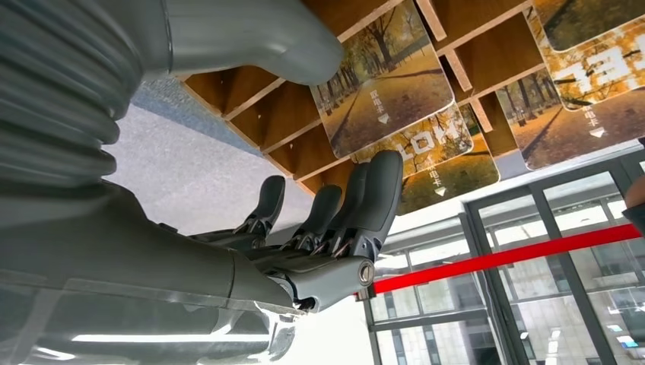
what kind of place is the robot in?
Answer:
Indoors, by large windows
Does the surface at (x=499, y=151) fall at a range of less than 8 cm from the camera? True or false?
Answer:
False.
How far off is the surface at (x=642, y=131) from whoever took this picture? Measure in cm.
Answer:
13.0 cm.
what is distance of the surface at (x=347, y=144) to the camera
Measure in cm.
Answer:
15.1 cm.
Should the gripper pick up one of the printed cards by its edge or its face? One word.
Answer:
Edge
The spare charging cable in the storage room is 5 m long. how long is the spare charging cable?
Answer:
The spare charging cable is 5 m long.
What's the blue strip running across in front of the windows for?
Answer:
The strip is red, not blue; purpose unclear.
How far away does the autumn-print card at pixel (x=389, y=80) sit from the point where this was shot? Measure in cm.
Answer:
13.8 cm.
